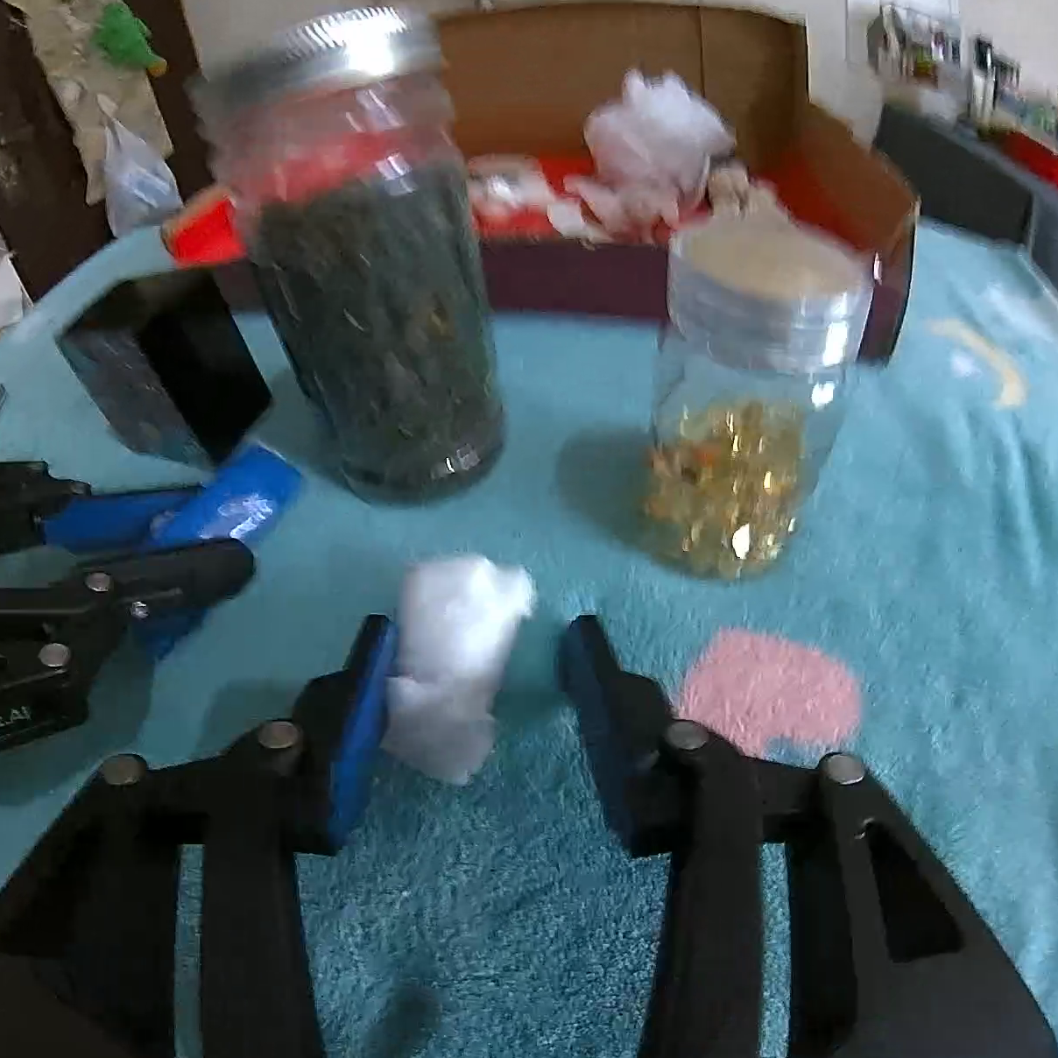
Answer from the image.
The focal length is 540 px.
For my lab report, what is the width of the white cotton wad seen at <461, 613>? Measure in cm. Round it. 2
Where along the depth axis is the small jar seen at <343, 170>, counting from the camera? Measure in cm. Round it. 9
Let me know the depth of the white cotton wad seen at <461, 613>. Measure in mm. 112
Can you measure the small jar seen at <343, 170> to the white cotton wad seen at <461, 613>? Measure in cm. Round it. 9
